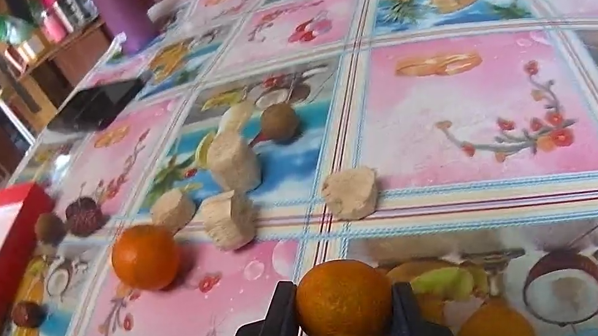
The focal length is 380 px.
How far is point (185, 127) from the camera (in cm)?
26.5
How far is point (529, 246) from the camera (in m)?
0.130
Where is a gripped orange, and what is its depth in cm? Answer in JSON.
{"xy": [343, 301], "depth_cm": 10.4}
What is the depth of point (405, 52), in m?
0.236
